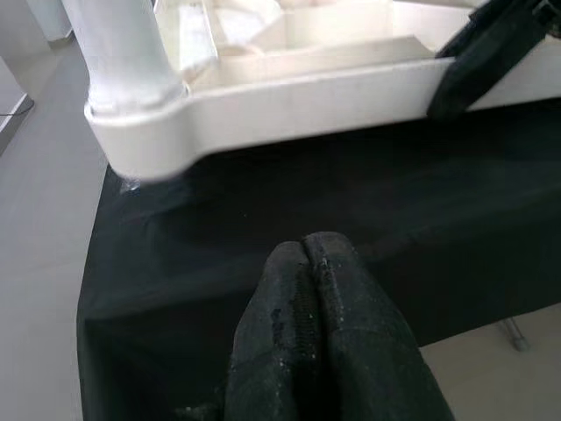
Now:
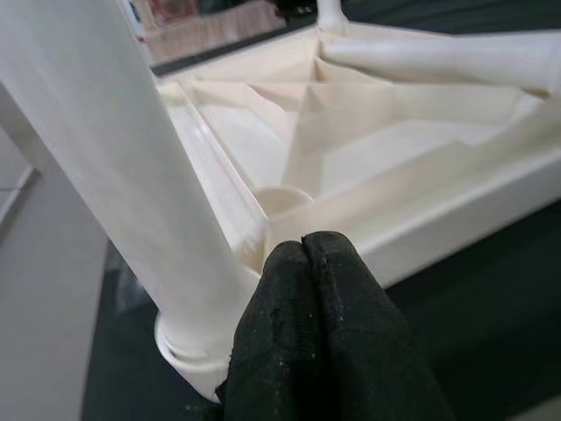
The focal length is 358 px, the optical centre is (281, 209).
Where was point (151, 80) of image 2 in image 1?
out of view
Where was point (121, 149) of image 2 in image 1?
out of view
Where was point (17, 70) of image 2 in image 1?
out of view
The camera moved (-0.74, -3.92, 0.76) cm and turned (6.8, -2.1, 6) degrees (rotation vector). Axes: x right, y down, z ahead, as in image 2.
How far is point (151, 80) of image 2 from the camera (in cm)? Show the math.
In image 1: out of view, so can't triangulate
Estimated depth ≈ 10.6 cm
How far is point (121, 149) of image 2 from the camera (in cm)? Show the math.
In image 1: out of view, so can't triangulate
Estimated depth ≈ 10.4 cm
